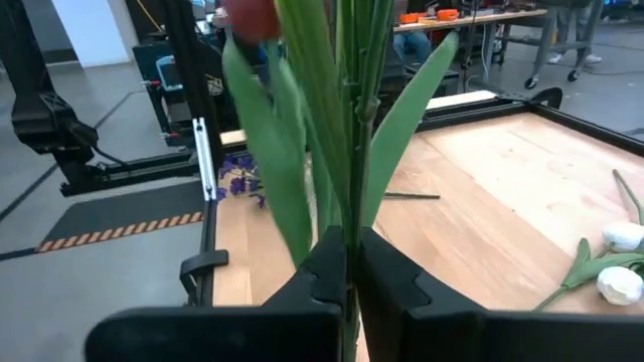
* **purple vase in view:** no
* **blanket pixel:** no blanket in view
